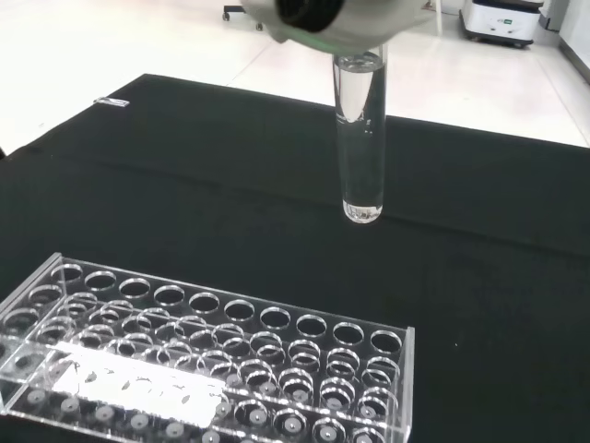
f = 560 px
distance from camera to the spot at 305,125?
[1] 378 mm
[2] 174 mm
[3] 823 mm
[4] 1790 mm
[3] 823 mm

What's the camera depth reading for the spot at 354,226?
[1] 936 mm
[2] 376 mm
[3] 239 mm
[4] 593 mm
[4] 593 mm

Based on this photo, what's the distance between the spot at 112,156 and the spot at 305,125?
[1] 1063 mm
[2] 282 mm
[3] 683 mm
[4] 439 mm
[2] 282 mm

Depth estimate for the spot at 446,149, please.
[1] 1959 mm
[2] 790 mm
[3] 3084 mm
[4] 1244 mm
[2] 790 mm

what is distance of the spot at 128,144 to the camera
[1] 329 mm
[2] 711 mm
[2] 711 mm

What depth does the camera see the spot at 112,156 at?
[1] 250 mm
[2] 679 mm
[3] 412 mm
[2] 679 mm

